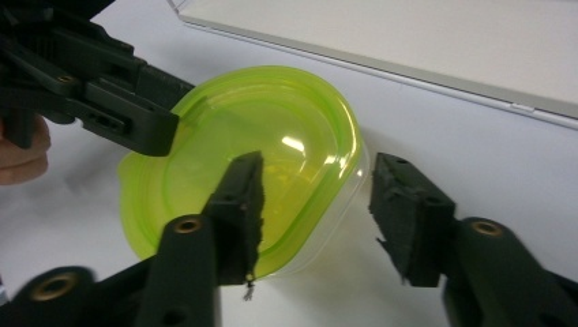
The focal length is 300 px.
From the viewpoint of this photo, the lid @ [252, 136] is 137 millimetres away.
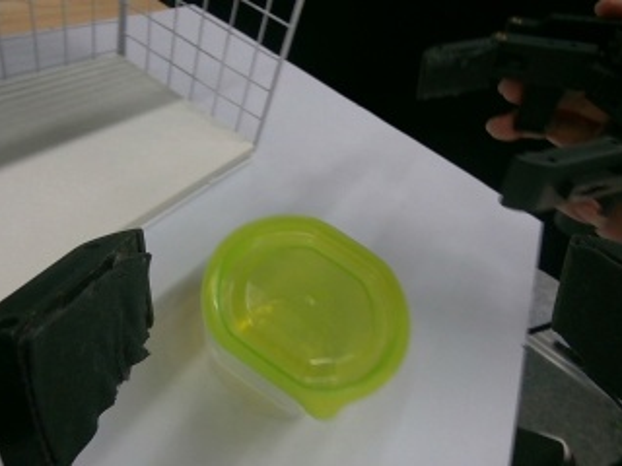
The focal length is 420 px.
From the viewpoint of this photo, the container @ [306, 311] is 205 millimetres away.
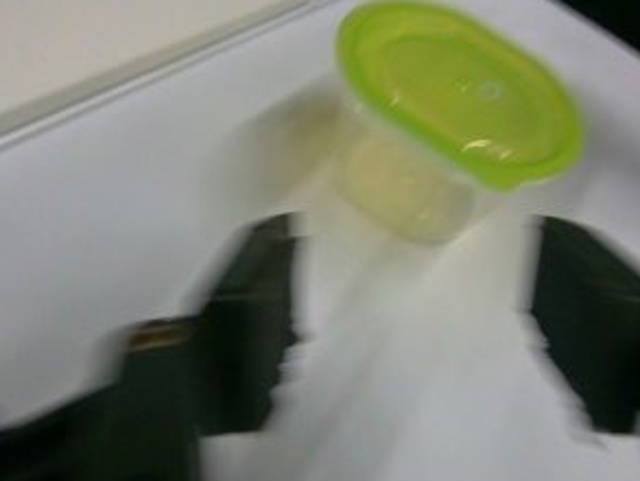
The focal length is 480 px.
From the viewpoint of this photo, the point at [330, 359] is 165 millimetres away.
